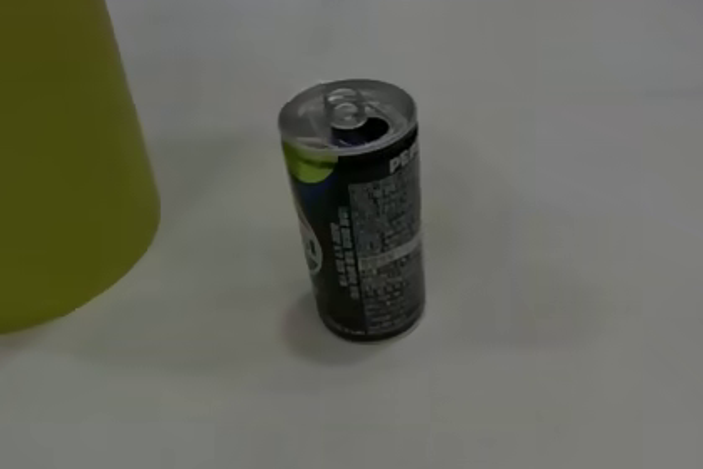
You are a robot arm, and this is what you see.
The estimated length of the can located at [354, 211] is 11 cm.
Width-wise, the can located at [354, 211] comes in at 5 cm.
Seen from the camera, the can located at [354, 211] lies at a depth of 25 cm.
